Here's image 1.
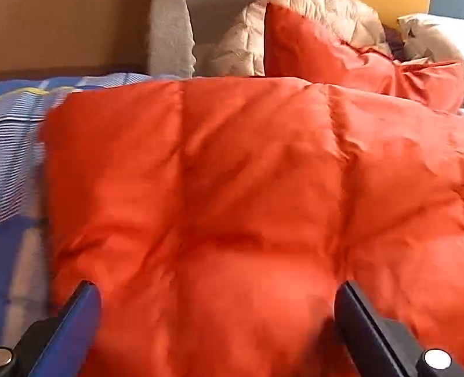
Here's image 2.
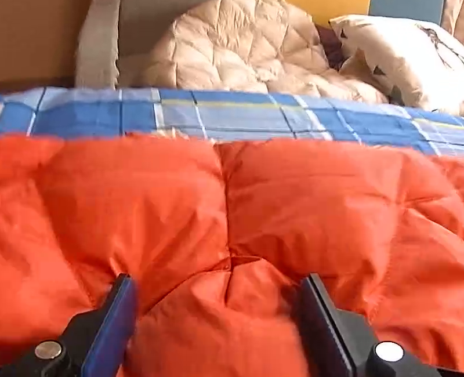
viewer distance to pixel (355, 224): 13.5 cm.
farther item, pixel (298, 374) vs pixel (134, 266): Pixel (134, 266).
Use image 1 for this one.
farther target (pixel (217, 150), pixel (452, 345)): Pixel (217, 150).
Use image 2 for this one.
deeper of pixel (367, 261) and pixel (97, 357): Pixel (367, 261).
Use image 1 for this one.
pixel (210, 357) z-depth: 10.6 cm.
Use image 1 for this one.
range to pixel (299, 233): 12.9 cm.
